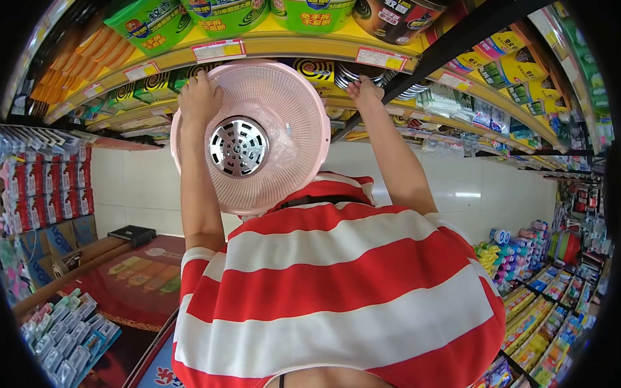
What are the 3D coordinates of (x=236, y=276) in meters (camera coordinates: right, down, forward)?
(-0.080, 0.091, 0.203)

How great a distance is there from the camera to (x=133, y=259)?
84.4 centimetres

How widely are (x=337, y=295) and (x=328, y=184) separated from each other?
24.7 centimetres

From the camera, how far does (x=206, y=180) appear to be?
317 millimetres

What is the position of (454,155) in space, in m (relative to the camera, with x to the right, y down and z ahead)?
(1.012, -0.265, 1.180)

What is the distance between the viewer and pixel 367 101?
0.373 m

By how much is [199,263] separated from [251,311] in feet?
0.388

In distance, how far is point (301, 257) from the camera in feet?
0.729

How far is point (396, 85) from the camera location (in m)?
0.391

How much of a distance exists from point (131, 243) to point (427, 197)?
5.380 ft

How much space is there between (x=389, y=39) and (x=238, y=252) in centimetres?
40.1

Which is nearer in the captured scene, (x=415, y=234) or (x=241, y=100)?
(x=415, y=234)

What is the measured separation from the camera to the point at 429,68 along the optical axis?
283 mm

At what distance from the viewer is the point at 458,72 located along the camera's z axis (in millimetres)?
280

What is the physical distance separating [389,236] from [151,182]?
1826mm

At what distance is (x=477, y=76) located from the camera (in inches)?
11.31

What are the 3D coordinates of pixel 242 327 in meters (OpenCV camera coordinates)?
(-0.063, 0.125, 0.157)

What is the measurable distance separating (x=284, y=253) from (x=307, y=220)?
2.77 inches

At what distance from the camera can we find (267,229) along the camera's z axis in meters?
0.271
